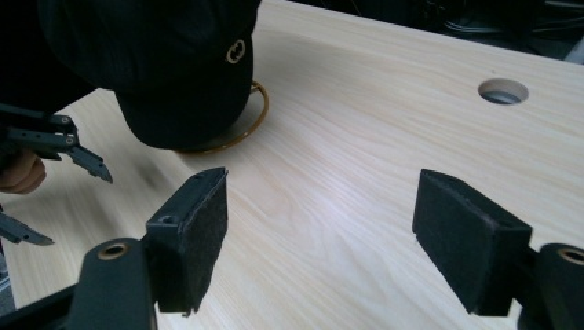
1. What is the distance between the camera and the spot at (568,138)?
~28.7 cm
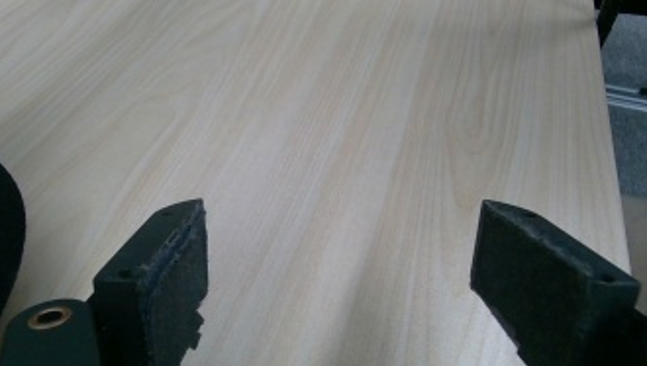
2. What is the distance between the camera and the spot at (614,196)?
~20.8 cm
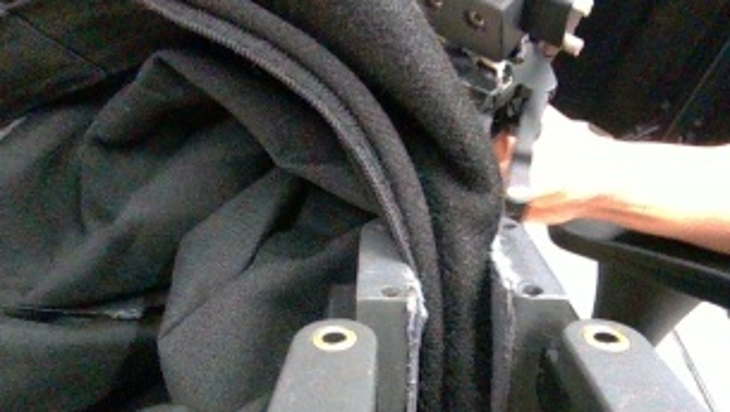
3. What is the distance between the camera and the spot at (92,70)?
~13.0 cm
